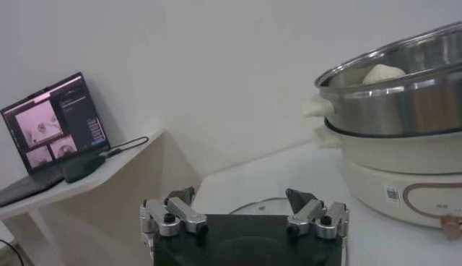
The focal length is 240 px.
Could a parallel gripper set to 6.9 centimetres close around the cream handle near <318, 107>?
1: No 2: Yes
2: Yes
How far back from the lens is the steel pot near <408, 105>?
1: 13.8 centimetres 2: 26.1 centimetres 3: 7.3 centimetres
2: 26.1 centimetres
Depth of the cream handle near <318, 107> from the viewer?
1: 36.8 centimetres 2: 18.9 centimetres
1: 36.8 centimetres
